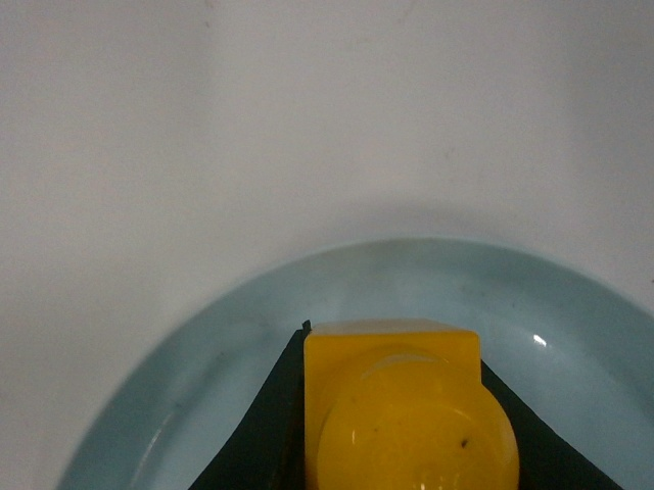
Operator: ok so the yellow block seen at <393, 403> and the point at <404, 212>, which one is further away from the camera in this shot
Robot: The point at <404, 212>
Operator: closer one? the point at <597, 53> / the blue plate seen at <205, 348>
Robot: The blue plate seen at <205, 348>
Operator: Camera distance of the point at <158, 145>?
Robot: 0.137 m
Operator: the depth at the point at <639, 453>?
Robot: 0.113 m
